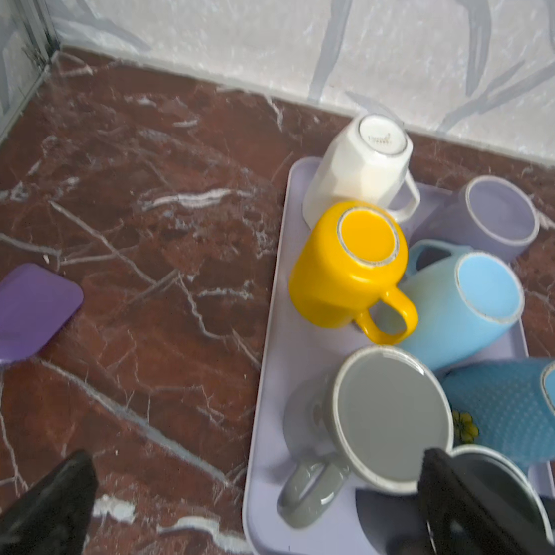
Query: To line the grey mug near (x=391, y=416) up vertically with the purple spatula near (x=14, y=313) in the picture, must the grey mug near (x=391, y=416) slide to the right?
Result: no
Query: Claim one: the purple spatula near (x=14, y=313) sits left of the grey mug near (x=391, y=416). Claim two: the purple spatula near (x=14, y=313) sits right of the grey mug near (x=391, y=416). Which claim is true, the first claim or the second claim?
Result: the first claim
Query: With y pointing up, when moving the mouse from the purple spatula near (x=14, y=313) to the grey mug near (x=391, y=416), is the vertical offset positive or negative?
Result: negative
